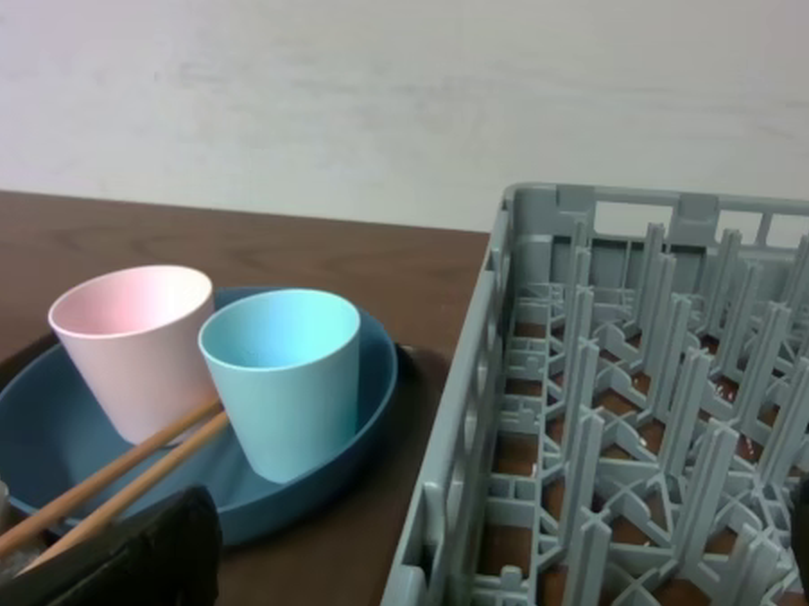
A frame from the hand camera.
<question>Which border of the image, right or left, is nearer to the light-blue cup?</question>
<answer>left</answer>
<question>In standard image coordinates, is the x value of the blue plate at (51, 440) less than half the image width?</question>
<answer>yes</answer>
